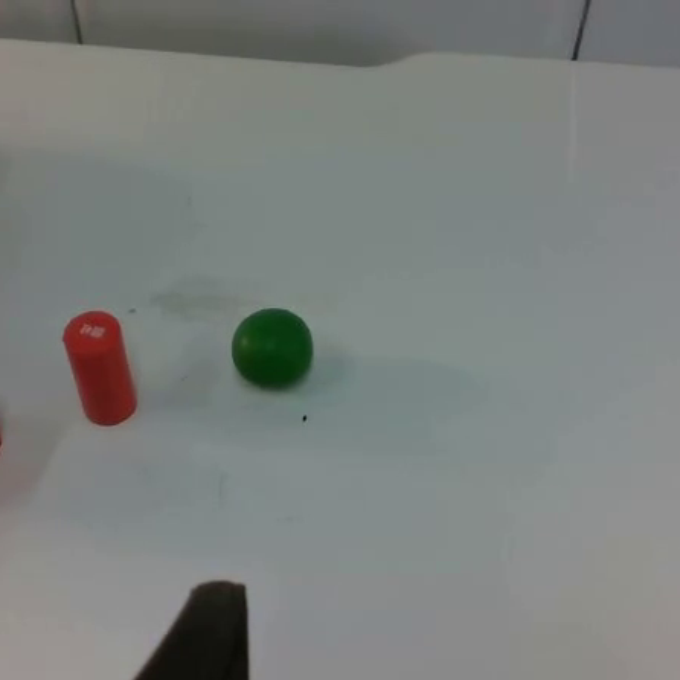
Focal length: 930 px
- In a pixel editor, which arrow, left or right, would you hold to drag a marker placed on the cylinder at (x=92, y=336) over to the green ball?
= right
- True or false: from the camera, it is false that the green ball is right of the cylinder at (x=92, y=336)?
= false
